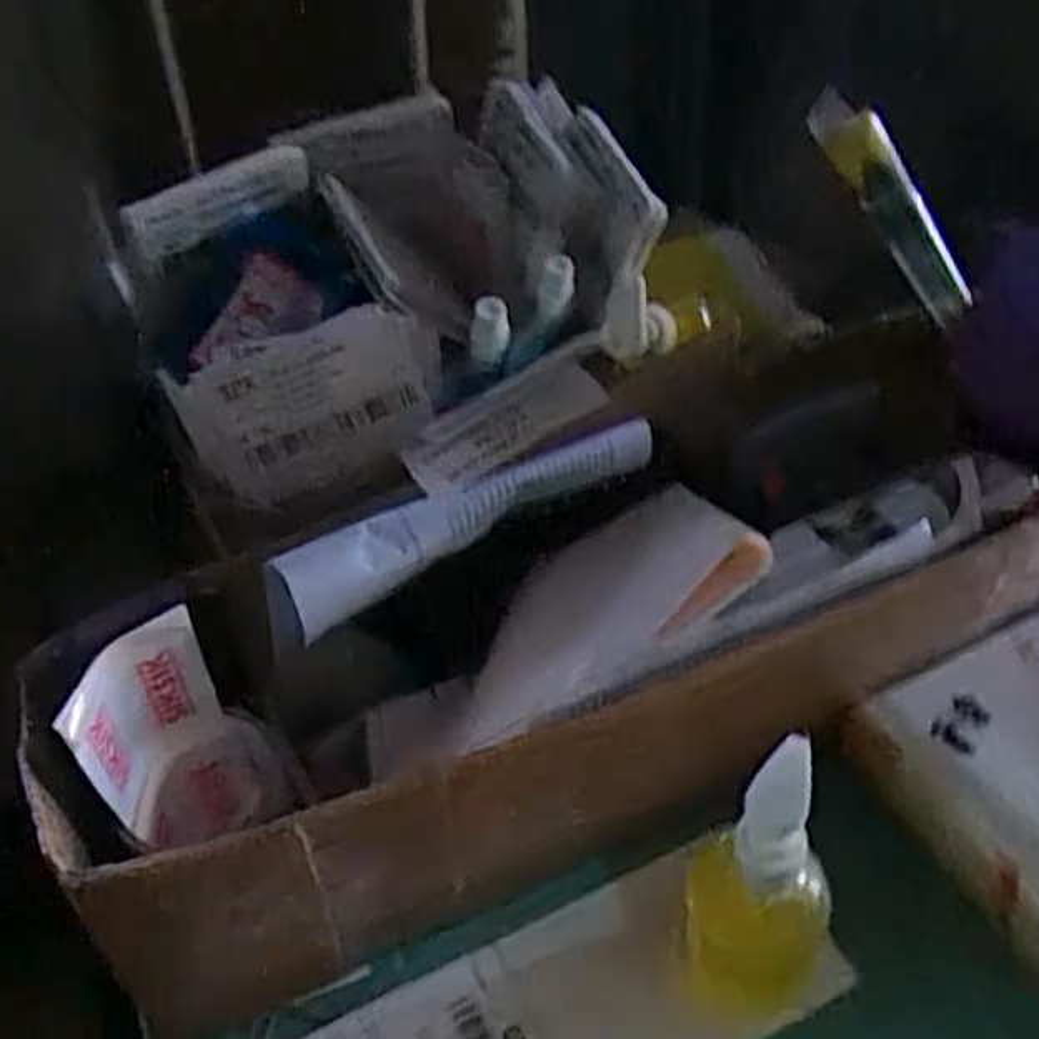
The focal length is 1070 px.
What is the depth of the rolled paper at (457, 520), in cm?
55.3
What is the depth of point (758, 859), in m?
0.45
